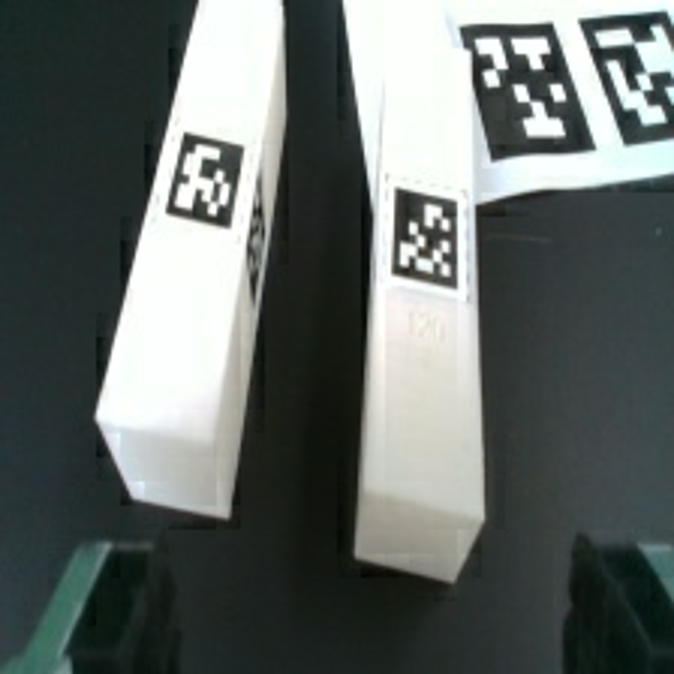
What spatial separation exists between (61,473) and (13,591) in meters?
0.022

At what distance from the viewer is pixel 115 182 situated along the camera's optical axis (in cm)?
18.6

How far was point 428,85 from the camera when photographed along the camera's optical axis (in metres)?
0.167

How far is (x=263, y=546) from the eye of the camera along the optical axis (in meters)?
0.144

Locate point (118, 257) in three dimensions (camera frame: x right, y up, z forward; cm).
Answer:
(-8.2, 1.5, 17.5)

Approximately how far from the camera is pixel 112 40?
0.212 metres

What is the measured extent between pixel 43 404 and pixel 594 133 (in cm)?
22.2

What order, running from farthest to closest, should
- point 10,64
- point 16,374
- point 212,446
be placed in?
point 10,64, point 16,374, point 212,446

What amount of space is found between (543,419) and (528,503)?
0.019 m

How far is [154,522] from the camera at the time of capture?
0.145 meters

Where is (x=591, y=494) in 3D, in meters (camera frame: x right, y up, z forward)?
(0.081, -0.030, 0.155)

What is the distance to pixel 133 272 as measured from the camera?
137 mm

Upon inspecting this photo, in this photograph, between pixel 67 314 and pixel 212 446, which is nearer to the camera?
pixel 212 446

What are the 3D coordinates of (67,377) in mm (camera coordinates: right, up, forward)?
(-91, -9, 158)

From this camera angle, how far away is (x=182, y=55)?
0.691ft

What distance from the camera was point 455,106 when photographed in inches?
6.49

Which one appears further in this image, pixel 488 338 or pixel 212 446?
pixel 488 338

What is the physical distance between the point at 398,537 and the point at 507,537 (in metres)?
0.040

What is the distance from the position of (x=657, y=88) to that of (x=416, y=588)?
18.1 centimetres

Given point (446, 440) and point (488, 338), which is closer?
point (446, 440)

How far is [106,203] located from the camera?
0.183 m

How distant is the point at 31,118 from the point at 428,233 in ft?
0.538

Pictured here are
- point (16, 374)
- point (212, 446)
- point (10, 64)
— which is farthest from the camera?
point (10, 64)
